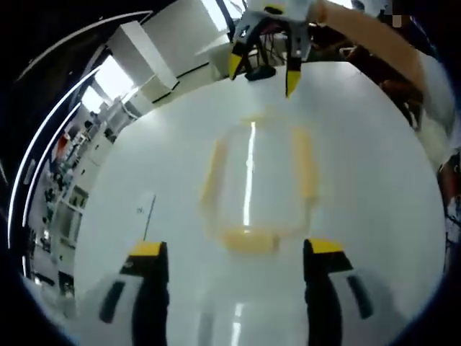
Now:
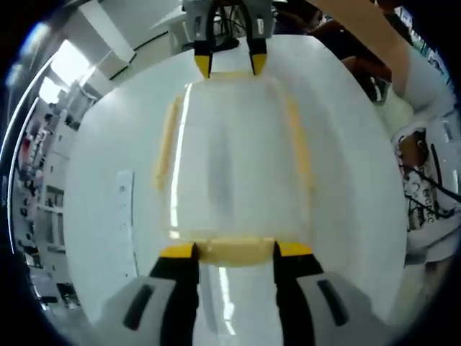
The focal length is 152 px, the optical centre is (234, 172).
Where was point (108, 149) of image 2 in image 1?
[137, 169]
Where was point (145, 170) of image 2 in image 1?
[170, 199]
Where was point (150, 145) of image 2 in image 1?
[180, 172]
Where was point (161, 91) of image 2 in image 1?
[198, 117]
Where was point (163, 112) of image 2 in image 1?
[197, 139]
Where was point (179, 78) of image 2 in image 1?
[218, 105]
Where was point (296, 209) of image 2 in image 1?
hidden
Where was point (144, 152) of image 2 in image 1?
[172, 179]
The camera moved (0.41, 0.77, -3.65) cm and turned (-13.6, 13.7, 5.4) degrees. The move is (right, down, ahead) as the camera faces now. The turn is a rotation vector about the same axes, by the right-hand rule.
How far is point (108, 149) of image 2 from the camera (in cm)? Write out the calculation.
In image 1: (137, 169)
Lens distortion: too large to triangulate
Depth ≈ 31.3 cm
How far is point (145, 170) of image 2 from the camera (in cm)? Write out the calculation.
In image 1: (170, 199)
Lens distortion: too large to triangulate
Depth ≈ 26.2 cm
